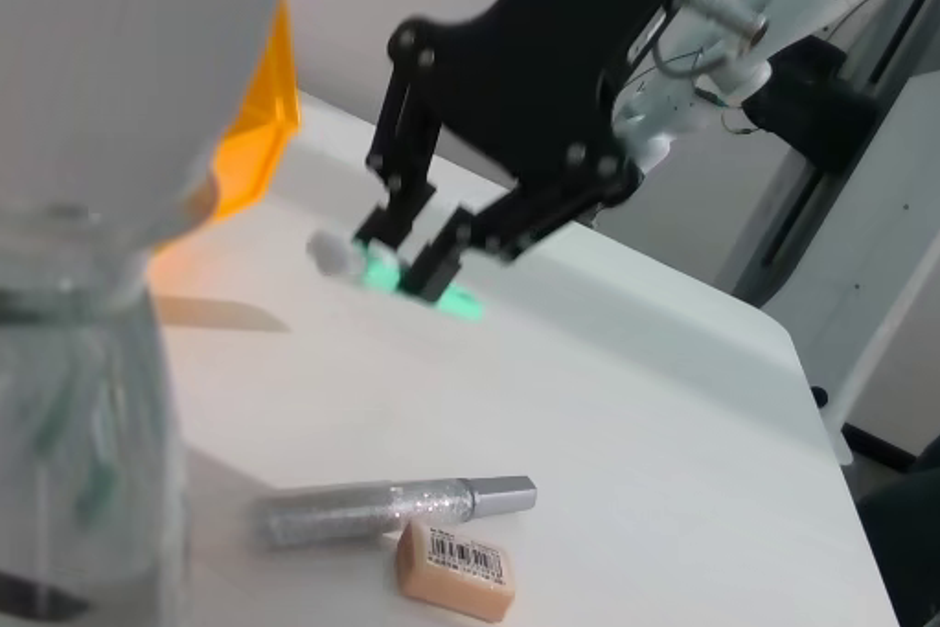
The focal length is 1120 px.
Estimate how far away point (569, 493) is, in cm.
40.9
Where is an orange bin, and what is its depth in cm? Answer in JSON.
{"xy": [251, 149], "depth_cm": 43.6}
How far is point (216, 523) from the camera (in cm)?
31.1
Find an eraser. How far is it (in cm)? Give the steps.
Pixel: (451, 572)
Endpoints: (397, 553), (513, 590)
Size in pixels = sqrt((513 - 397)^2 + (590 - 553)^2) = 122 px
Physical size ≈ 3.4 cm
Distance from the camera = focal length * physical size / size in pixels = 1120 * 3.4 / 122 = 31.2 cm
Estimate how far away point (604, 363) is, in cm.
54.2
